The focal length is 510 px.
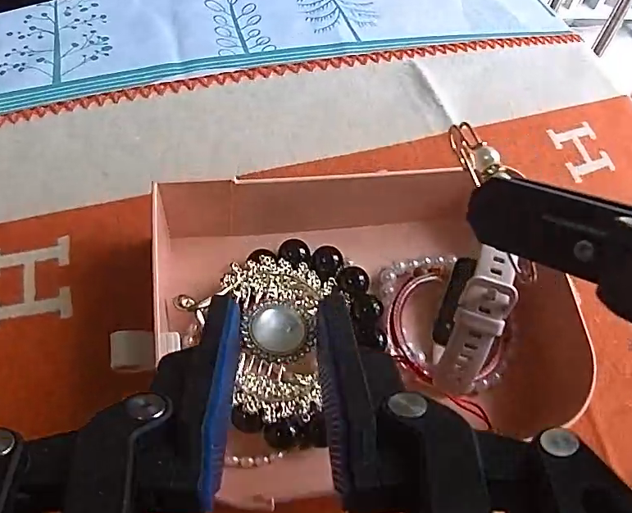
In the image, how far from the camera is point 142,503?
0.217 feet

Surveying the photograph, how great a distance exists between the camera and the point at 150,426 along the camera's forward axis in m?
0.076

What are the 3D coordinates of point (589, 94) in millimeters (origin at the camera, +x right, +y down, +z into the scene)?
(221, -119, 344)

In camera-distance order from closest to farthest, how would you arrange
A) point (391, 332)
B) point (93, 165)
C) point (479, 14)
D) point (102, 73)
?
1. point (391, 332)
2. point (93, 165)
3. point (102, 73)
4. point (479, 14)

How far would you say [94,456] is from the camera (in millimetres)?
68

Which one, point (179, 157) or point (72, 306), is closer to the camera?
point (72, 306)

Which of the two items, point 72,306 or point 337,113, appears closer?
point 72,306

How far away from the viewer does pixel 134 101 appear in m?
0.279

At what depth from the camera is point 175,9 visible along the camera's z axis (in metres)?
0.325

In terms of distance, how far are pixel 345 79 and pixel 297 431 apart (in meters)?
0.218

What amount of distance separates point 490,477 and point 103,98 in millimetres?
288

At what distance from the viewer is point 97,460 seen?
0.220 feet

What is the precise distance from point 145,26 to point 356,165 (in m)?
0.182

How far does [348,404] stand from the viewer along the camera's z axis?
91 mm

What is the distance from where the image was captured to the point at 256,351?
0.208 m

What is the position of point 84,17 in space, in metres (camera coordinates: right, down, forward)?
(-0.171, -0.172, 0.312)

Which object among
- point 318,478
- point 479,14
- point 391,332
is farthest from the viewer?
point 479,14

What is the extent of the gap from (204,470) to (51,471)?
0.081 feet

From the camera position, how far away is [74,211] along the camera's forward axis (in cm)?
24.2

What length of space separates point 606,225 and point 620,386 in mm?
193

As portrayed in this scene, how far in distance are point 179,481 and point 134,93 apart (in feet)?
0.868

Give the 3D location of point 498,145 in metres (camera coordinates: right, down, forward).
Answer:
(0.118, -0.068, 0.303)

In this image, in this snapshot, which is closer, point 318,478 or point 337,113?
point 318,478
